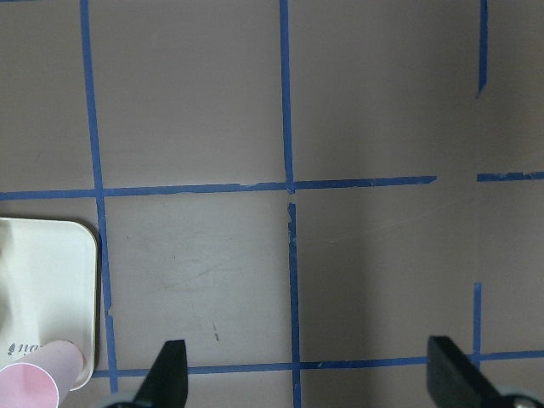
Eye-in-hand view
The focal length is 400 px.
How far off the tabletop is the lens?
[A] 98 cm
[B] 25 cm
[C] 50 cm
C
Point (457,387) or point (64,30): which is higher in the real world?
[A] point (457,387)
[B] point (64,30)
A
